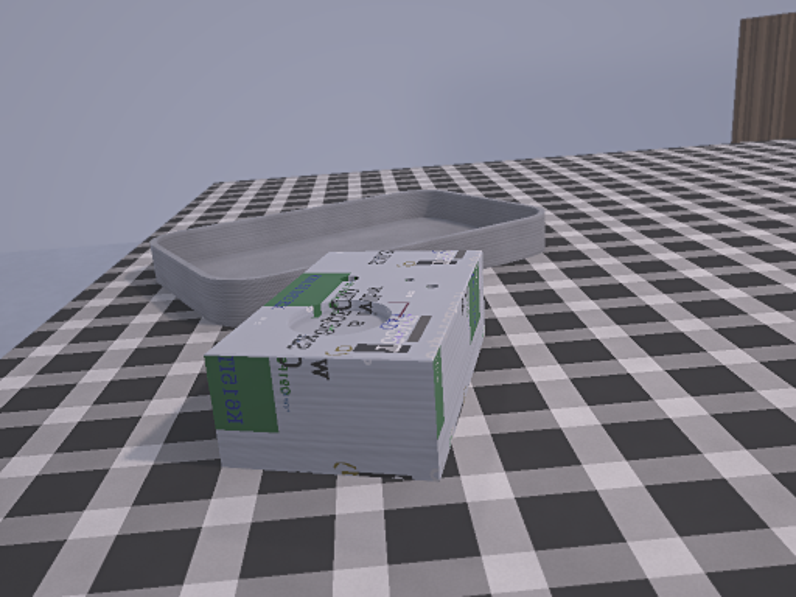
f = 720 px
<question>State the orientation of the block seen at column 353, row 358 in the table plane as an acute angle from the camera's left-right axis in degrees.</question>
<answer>77 degrees.</answer>
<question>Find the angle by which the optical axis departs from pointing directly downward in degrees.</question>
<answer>72 degrees.</answer>
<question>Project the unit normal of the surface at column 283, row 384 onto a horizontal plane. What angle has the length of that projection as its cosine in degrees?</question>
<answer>0 degrees.</answer>
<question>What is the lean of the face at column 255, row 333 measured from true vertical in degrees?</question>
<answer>90 degrees.</answer>
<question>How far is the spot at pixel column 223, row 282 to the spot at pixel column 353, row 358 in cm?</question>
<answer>17.9 cm.</answer>
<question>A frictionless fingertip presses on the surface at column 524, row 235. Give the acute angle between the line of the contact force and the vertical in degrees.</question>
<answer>90 degrees.</answer>
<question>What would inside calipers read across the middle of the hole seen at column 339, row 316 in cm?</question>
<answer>3.9 cm.</answer>
